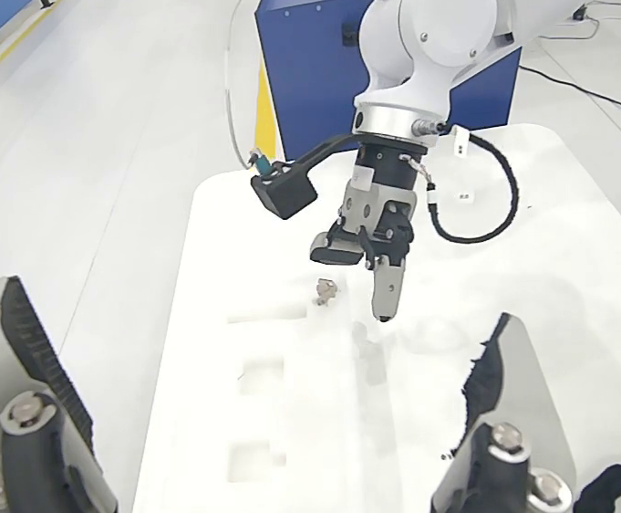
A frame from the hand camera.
Of pixel [286, 166] and pixel [108, 27], the camera is farther from pixel [108, 27].
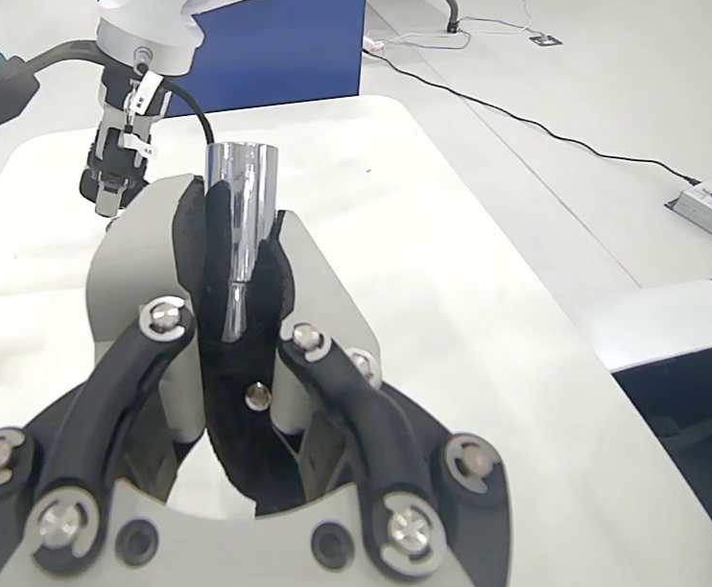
Of pixel [483, 70] and pixel [98, 488], the camera is farther from pixel [483, 70].
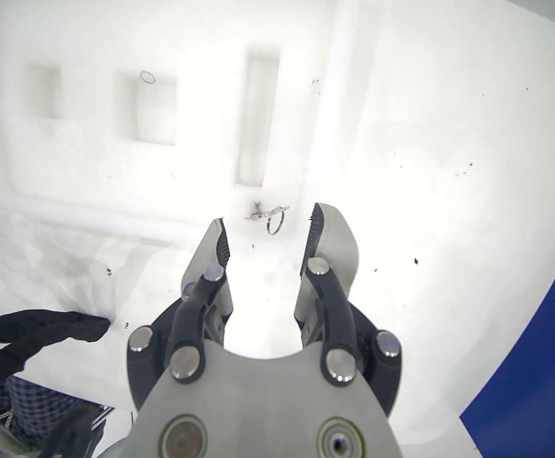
Of pixel [255, 247] and pixel [229, 178], the camera is farther from pixel [255, 247].
